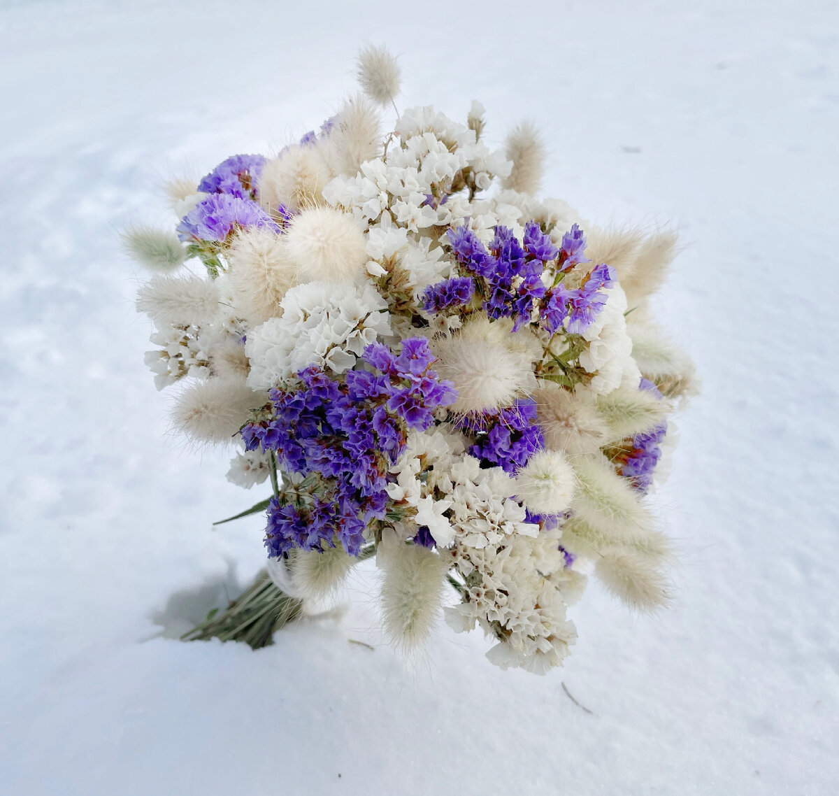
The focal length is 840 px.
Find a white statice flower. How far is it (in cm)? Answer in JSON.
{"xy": [517, 600], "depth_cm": 28.6}
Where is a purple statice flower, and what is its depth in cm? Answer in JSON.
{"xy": [347, 442], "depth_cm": 27.2}
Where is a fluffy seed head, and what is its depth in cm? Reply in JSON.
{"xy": [410, 592], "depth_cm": 29.4}
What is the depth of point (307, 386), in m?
0.283
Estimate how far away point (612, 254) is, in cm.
32.2
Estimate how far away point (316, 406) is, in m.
0.281
